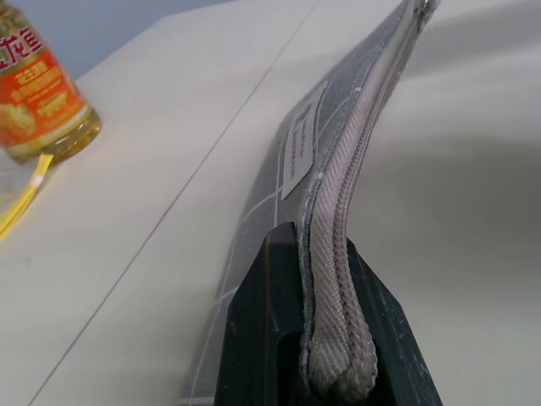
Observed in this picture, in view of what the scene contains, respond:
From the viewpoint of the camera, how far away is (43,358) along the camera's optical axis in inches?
7.39

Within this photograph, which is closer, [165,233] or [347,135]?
[347,135]

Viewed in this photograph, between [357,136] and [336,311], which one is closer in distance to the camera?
[336,311]

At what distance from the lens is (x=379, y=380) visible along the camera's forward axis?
55mm

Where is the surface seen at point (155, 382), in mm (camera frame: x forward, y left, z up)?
(156, 54, -84)

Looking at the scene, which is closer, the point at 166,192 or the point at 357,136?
the point at 357,136

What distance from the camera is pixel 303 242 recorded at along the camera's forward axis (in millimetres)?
70

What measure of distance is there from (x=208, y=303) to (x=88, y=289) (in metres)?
0.093

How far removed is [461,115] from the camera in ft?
0.724

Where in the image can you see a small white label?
(297, 150)

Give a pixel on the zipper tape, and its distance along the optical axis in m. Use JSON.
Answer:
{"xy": [334, 279], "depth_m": 0.065}

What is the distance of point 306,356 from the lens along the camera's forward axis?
5.8 cm

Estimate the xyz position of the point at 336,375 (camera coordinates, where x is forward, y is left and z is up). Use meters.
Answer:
(0.055, -0.011, -0.028)

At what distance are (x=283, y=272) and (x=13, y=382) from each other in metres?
0.202

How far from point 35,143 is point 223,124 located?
0.204m

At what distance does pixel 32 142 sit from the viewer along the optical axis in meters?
0.346

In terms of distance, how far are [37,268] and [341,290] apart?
0.264 metres

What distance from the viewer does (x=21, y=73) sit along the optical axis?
318 millimetres

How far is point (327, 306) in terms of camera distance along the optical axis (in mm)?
62
